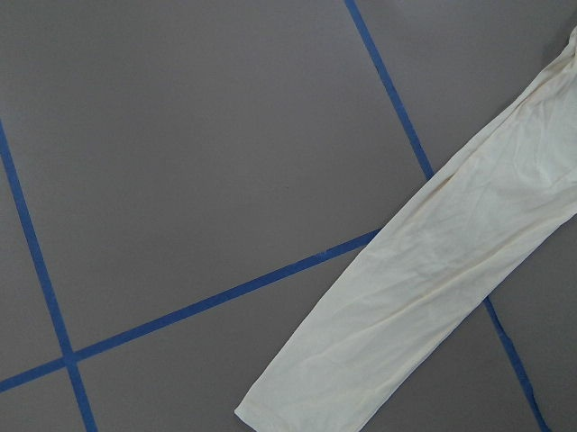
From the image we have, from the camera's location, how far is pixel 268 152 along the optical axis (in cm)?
43.6

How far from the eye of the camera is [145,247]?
41.8 cm

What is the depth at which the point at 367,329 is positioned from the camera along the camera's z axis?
1.341 ft

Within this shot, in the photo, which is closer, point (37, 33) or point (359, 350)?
point (359, 350)

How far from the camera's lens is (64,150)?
432 mm

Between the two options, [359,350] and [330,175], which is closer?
[359,350]

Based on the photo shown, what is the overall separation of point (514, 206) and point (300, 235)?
22.2 cm

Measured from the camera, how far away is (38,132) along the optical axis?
43.4cm

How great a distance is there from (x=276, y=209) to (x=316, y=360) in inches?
6.04

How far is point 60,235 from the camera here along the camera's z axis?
0.418 m

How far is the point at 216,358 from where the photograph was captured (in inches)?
15.91

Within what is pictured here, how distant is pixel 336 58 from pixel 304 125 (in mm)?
84

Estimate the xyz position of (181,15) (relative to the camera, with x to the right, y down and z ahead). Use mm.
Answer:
(-117, -222, 458)

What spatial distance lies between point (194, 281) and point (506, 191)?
0.331 m

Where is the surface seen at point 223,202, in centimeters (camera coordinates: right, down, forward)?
(-6.7, -1.6, 42.7)

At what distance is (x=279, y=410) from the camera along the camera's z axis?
0.396 m

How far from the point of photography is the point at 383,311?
16.22 inches

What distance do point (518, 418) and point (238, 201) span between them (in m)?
0.345

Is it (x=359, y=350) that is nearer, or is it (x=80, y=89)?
(x=359, y=350)

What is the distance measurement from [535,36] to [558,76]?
5.6cm

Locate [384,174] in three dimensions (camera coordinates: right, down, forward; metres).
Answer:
(0.099, -0.046, 0.436)
